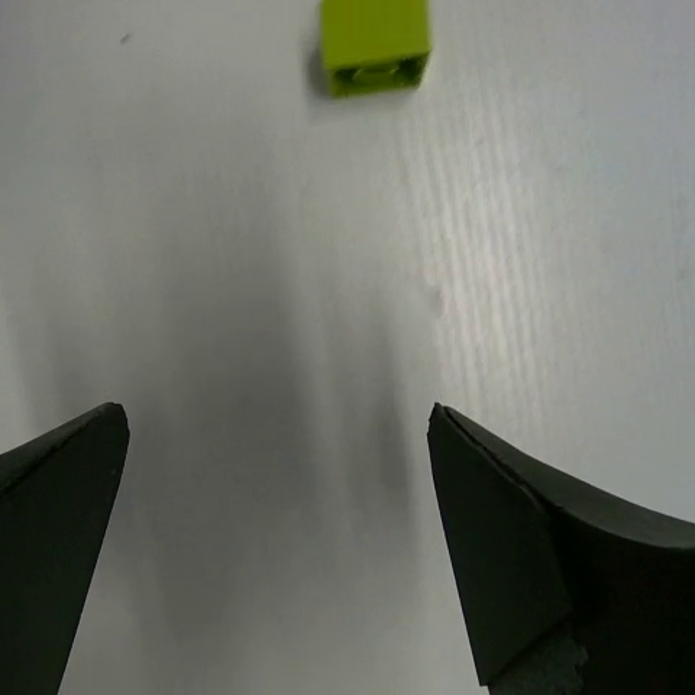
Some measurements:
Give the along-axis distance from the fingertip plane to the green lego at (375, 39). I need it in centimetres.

9.4

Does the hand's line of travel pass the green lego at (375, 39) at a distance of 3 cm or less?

no

